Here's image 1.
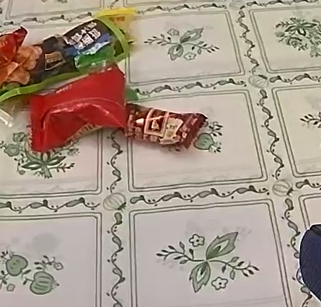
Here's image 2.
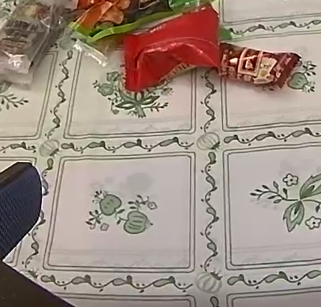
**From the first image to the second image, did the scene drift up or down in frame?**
Up.

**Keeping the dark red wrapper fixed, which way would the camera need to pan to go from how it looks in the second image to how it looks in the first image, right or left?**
Right.

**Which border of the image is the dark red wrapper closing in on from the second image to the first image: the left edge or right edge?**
Left edge.

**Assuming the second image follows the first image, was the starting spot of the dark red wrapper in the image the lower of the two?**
Yes.

